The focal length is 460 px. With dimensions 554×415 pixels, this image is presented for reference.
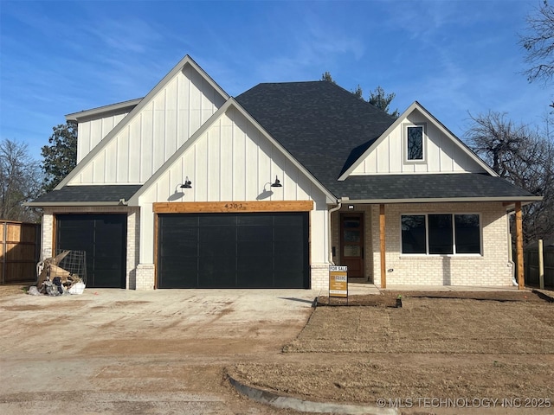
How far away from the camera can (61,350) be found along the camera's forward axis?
768 cm

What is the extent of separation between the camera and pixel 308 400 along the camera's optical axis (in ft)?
16.1

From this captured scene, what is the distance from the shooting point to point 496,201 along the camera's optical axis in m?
14.7

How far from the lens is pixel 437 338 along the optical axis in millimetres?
7891

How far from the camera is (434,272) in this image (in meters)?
15.5

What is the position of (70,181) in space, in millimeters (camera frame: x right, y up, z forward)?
(-7571, 936, 16984)

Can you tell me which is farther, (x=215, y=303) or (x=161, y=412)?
(x=215, y=303)

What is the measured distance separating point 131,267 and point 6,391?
9927 millimetres

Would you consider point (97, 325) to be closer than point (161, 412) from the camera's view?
No

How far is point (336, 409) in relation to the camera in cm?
479

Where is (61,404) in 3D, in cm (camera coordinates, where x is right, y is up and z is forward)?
(-244, -222, 523)

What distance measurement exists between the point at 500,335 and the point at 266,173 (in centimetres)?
882

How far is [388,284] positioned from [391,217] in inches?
90.7

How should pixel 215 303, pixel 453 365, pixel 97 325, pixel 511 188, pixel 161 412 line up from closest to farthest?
pixel 161 412 < pixel 453 365 < pixel 97 325 < pixel 215 303 < pixel 511 188

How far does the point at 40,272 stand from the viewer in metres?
15.1

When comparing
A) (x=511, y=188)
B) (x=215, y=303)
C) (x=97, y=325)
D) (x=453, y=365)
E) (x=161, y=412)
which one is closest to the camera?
(x=161, y=412)

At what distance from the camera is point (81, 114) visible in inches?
746

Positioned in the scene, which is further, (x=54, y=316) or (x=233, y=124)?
(x=233, y=124)

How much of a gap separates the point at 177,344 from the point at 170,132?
36.0 ft

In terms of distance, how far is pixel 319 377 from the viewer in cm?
569

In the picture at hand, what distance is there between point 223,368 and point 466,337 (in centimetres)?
428

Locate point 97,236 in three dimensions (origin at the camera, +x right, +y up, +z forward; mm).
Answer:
(-6156, -994, 15875)

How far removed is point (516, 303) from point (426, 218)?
15.8 ft
